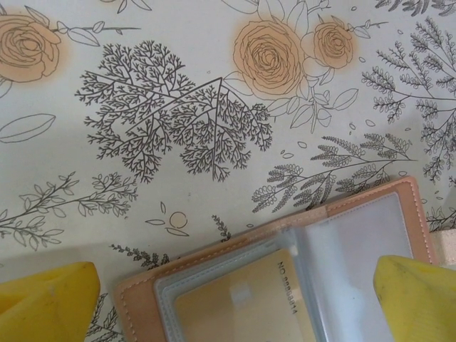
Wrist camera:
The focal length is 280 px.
Question: Does the card holder near (341, 246) appear on the left or right relative to the tool tip?
Answer: Right

Question: How far should the end effector advance along its axis to be level with the card holder near (341, 246)?
Answer: 0.037 meters

